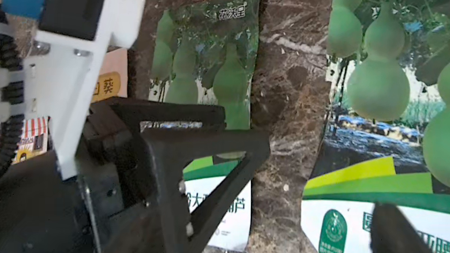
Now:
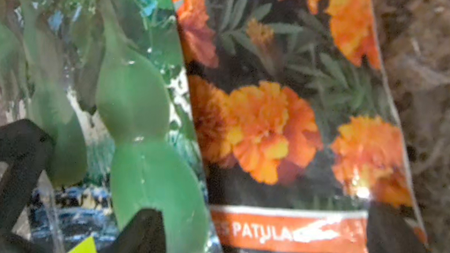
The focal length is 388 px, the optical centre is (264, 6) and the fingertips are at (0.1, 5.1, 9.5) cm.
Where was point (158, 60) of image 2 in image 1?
out of view
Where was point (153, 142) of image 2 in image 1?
out of view
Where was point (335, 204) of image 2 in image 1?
out of view
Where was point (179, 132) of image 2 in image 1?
out of view
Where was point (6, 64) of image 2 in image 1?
[345, 36]
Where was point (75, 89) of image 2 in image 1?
[416, 67]
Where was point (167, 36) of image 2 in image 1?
out of view
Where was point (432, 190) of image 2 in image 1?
out of view
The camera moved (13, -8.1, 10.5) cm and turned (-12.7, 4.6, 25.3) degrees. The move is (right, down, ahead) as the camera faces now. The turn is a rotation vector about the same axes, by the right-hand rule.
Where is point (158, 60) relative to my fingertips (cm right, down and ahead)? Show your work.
In image 1: out of view, so can't triangulate
Estimated depth ≈ 11.4 cm
Right of the camera = (x - centre x) * depth / focal length = (158 - 264) * 11.4 / 388 = -3.1 cm
Down from the camera = (y - centre y) * depth / focal length = (60 - 6) * 11.4 / 388 = 1.6 cm
From the fingertips = (right, down, depth) - fingertips = (-3.1, 1.6, 11.4) - (0.1, 5.1, 9.5) = (-3.2, -3.5, 1.9) cm
Between the fingers? no
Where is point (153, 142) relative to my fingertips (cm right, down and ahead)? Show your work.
In image 1: out of view, so can't triangulate
Estimated depth ≈ 11.9 cm
Right of the camera ≈ -3.4 cm
Down from the camera ≈ 3.9 cm
From the fingertips = (right, down, depth) - fingertips = (-3.4, 3.9, 11.9) - (0.1, 5.1, 9.5) = (-3.5, -1.2, 2.4) cm
Between the fingers? no
